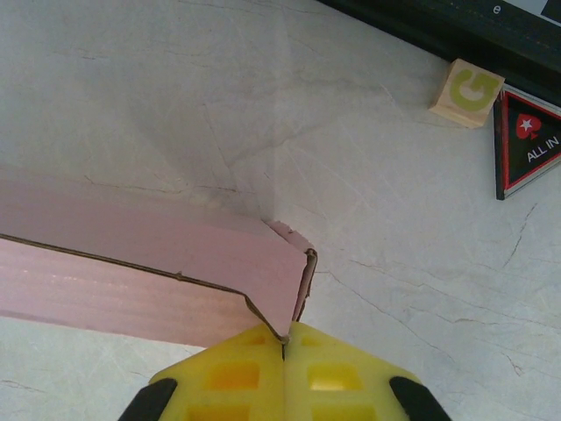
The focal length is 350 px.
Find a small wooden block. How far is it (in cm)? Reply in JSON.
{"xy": [468, 94], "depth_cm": 19.7}
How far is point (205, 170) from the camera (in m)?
0.224
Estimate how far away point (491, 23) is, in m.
0.168
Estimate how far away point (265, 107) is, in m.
0.218
